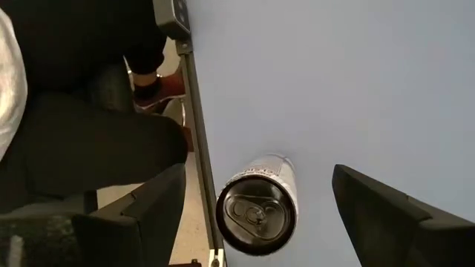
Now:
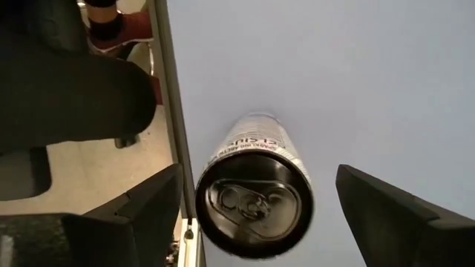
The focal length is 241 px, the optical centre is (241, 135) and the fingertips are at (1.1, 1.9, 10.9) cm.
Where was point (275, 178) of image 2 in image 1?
[270, 195]
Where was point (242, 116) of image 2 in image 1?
[256, 156]
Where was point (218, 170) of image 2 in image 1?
[231, 188]
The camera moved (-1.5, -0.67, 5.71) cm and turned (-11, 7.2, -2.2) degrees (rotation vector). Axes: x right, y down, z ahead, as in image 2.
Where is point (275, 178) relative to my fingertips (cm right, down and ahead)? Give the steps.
Match in image 1: (270, 195)
Lens distortion: small
Corrected for the turn = (270, 195) rotated by (11, -7.2, 2.2) degrees = (238, 148)
Shift in x = 238 − 275 = -37 px
Pixels from centre = 238 − 241 = -3 px
Depth = (focal length × move right − pixels from centre × move ahead) / shift = (241 × (-1.5) − (-3) × 5.71) / (-37) = (-361.5 − (-17.13)) / (-37) = -344.37 / (-37) = 9.3 cm
Right of the camera = (x − centre x) × depth / focal length = (275 − 241) × 9.3 / 241 = 1.3 cm
Down from the camera = (y − centre y) × depth / focal length = (178 − 135) × 9.3 / 241 = 1.7 cm
Offset = (right, down, depth) − fingertips = (1.3, 1.7, 9.3) − (1.1, 1.9, 10.9) = (0.2, -0.2, -1.6) cm
Is that point where the fingertips would close? yes
